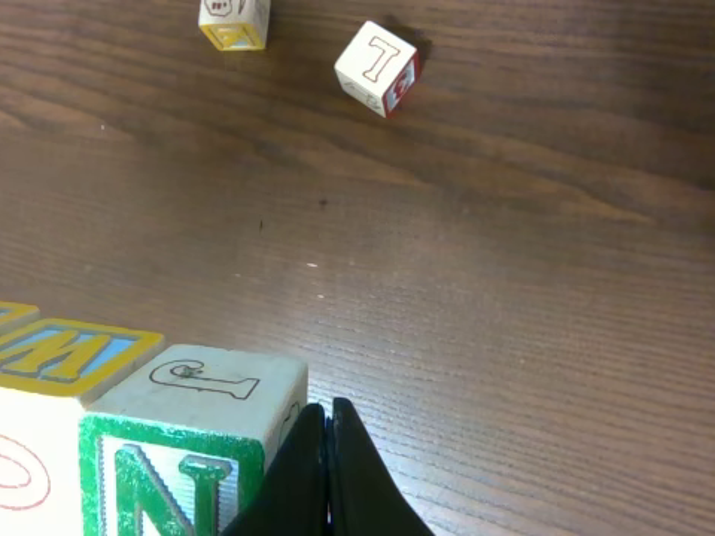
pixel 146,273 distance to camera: 0.280 m
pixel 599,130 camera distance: 0.248 m
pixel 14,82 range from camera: 0.306 m
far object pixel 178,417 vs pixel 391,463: Pixel 391,463
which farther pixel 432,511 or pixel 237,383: Pixel 432,511
